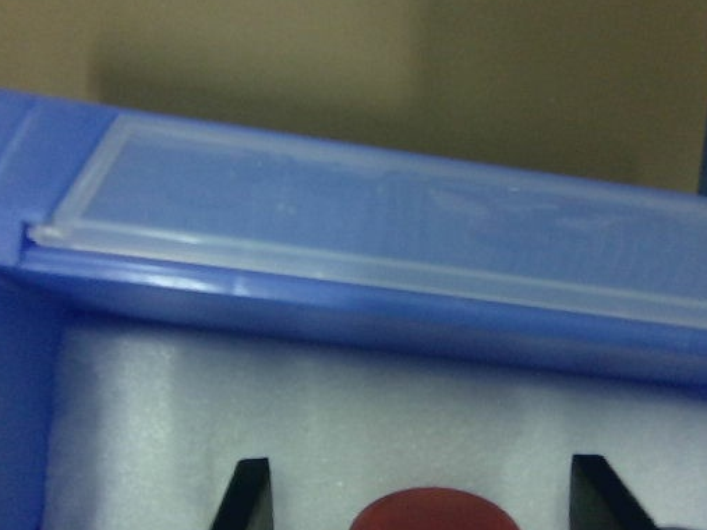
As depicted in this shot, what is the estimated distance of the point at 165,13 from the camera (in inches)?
6.85

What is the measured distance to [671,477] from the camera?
16.4cm

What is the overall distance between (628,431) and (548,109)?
3.57 inches

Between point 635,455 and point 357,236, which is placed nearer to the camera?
point 357,236

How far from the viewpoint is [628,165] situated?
7.39 inches

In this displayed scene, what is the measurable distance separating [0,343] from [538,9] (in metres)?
0.16

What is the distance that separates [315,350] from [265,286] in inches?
1.75

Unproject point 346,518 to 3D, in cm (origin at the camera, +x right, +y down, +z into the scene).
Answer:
(-0.2, 6.2, 16.0)

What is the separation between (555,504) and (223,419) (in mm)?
86

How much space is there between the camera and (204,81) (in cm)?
17.7

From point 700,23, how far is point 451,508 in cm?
15.3

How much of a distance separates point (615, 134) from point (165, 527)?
16.1 centimetres

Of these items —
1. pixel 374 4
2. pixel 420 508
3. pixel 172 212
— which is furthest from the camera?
pixel 374 4

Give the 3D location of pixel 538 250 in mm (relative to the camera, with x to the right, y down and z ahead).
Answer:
(36, -3, 125)

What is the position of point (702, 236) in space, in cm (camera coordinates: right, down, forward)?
(7.3, -0.6, 13.4)

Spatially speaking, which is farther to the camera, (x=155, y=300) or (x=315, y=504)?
(x=315, y=504)

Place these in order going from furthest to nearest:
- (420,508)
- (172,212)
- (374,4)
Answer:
1. (374,4)
2. (420,508)
3. (172,212)

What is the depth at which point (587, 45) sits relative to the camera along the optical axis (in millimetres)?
183

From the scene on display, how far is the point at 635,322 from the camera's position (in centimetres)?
12.3

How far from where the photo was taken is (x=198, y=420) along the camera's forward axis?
15.6 cm

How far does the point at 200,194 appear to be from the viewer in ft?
0.40

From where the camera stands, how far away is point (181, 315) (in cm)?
14.2

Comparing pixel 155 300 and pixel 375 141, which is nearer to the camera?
pixel 155 300
